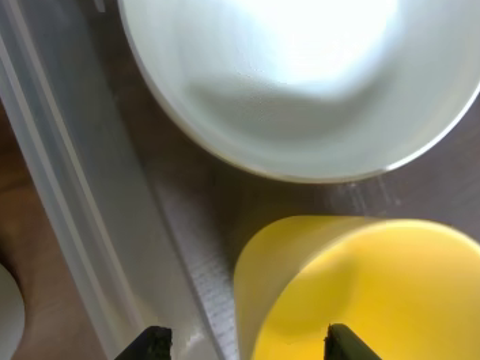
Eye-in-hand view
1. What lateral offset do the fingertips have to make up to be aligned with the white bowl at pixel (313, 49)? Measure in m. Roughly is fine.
right 0.03
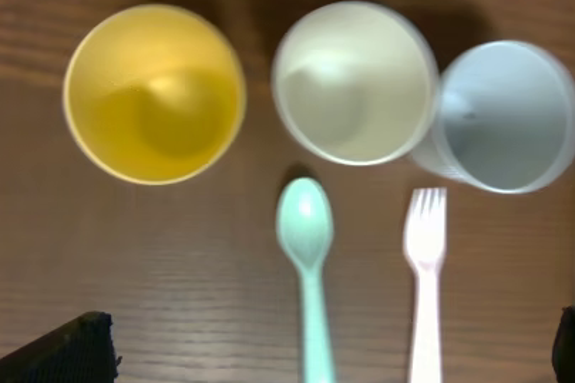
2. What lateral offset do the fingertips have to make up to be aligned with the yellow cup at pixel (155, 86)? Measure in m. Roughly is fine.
left 0.10
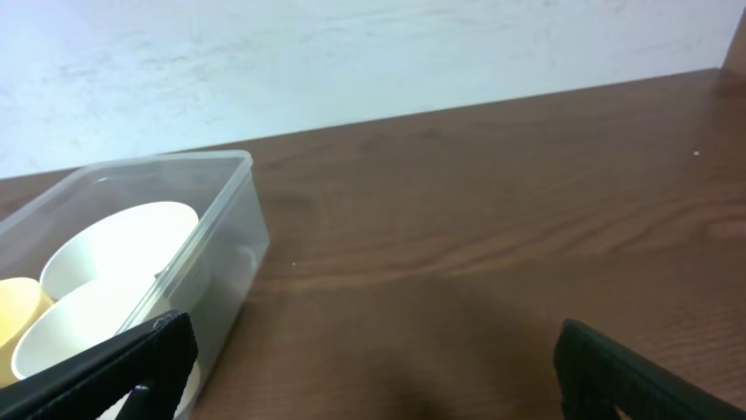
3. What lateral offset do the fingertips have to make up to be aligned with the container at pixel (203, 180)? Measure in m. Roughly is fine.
left 0.15
